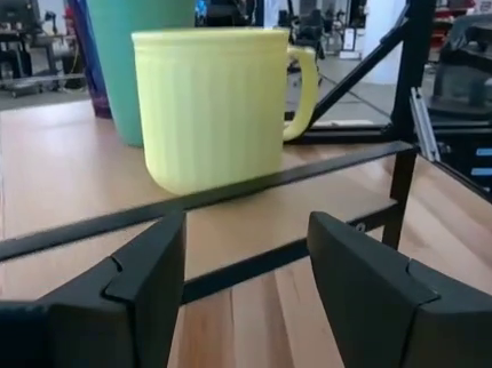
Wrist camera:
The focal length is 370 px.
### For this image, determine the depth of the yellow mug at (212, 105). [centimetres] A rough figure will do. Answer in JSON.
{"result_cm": 17}

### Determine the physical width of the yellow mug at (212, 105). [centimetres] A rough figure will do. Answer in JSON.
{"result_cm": 7}

